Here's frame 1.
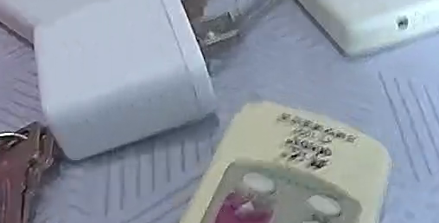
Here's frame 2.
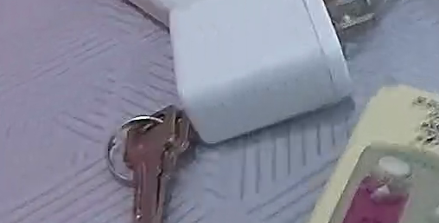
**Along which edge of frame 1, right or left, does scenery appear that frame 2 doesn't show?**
right

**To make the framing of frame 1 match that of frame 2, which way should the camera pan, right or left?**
left

